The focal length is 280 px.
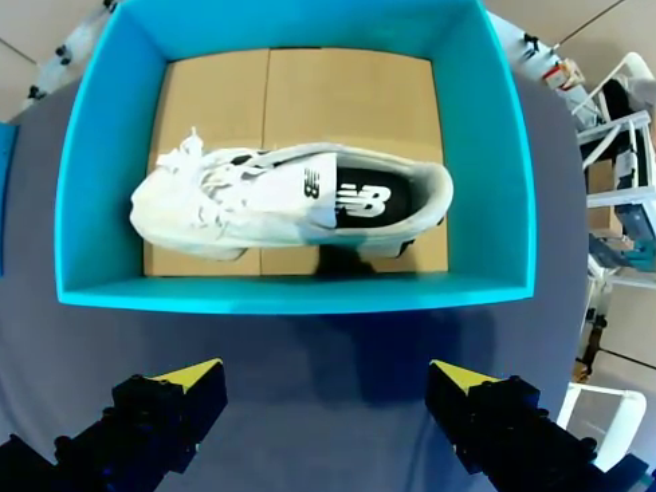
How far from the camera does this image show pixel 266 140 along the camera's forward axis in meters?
0.293

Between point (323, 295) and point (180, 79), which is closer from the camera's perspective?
point (323, 295)

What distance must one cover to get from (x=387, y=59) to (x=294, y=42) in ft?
0.389

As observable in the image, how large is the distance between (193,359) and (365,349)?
0.663 ft

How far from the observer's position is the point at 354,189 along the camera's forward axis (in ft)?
0.824

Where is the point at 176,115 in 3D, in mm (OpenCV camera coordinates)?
(-183, -161, 283)

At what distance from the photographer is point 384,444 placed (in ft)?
0.993

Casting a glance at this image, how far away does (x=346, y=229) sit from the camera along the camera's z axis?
7.64 inches

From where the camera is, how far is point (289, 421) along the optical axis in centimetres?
29.4

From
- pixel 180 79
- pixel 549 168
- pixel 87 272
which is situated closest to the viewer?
pixel 87 272

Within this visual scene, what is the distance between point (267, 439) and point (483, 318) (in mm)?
316

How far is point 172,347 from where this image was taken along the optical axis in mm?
284

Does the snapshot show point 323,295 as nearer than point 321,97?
Yes

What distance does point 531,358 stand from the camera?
0.321 m

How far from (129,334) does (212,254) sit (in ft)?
0.618

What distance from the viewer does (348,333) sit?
0.300 metres

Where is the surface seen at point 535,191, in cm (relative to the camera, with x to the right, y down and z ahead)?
(29.8, -8.4, 32.2)
